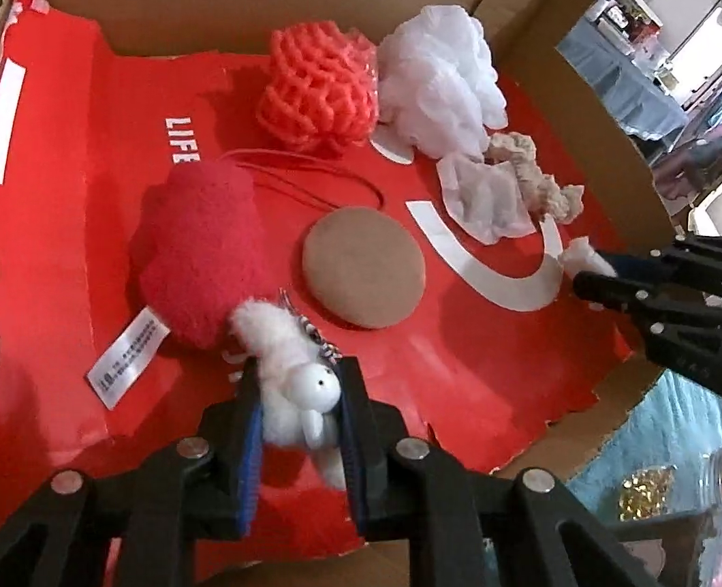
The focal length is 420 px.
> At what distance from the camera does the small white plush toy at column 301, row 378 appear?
10 cm
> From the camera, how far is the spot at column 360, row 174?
21 cm
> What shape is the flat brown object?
It is round, like a disc.
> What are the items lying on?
A red surface inside a cardboard box
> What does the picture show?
A black gripper holds a small fluffy white toy over a red-lined cardboard box containing several soft items and a brown disc, while another black gripper reaches in from the right.
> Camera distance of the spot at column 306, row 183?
19 cm
